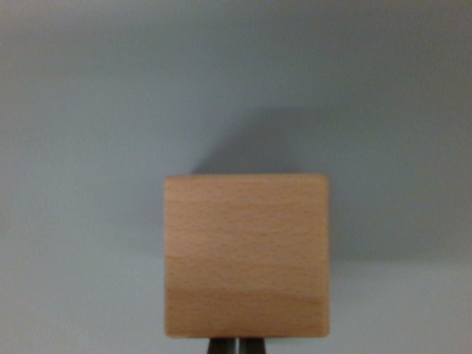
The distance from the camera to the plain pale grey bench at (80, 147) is 6 inches.
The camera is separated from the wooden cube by 5 inches.
